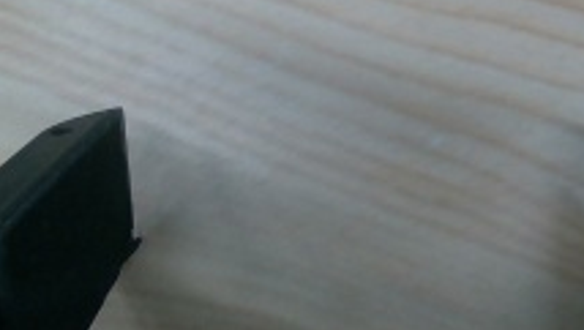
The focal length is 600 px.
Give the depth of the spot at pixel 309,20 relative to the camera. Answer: Approximately 122mm.
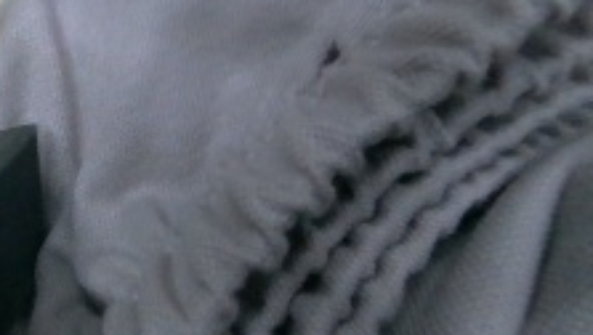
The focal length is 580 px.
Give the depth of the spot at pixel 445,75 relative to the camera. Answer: Approximately 68mm.
